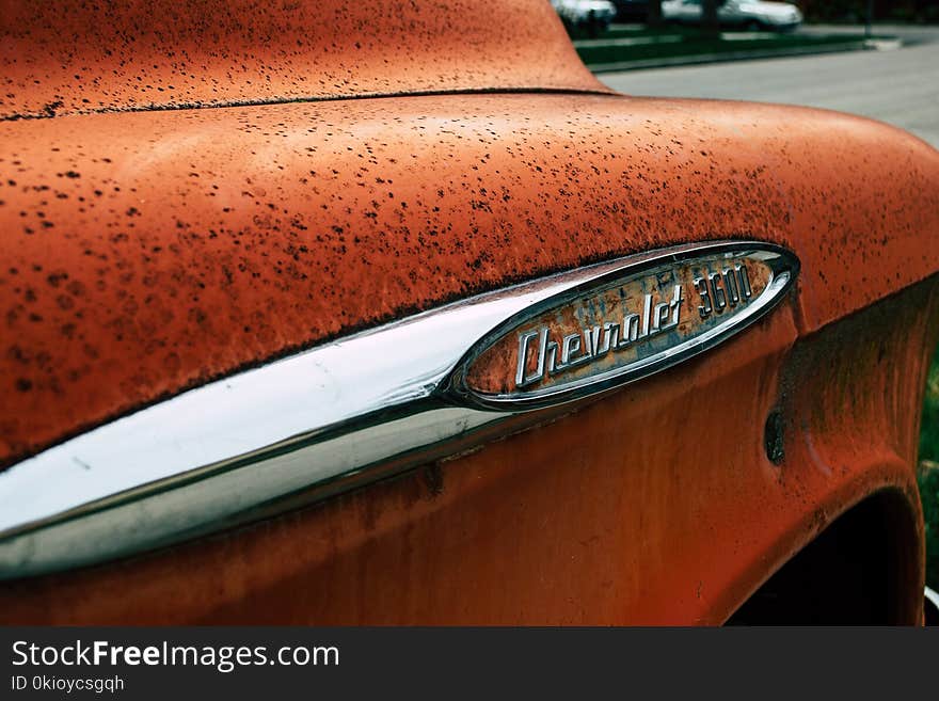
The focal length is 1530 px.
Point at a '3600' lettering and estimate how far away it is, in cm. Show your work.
Position in the image: (722, 289)
Edges: (698, 305), (748, 276)
Size in the image = √((748 - 698)² + (305 - 276)²) = 58 px
Real size ≈ 4.1 cm
Distance = focal length · real size / size in the image = 1530 · 4.1 / 58 = 108.2 cm
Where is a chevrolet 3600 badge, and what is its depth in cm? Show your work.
Position in the image: (624, 322)
Edges: (458, 386), (797, 261)
Size in the image = √((797 - 458)² + (386 - 261)²) = 361 px
Real size ≈ 23.7 cm
Distance = focal length · real size / size in the image = 1530 · 23.7 / 361 = 100.4 cm
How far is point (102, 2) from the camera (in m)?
1.10
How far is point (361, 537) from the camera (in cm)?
88.1
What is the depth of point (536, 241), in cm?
97.7
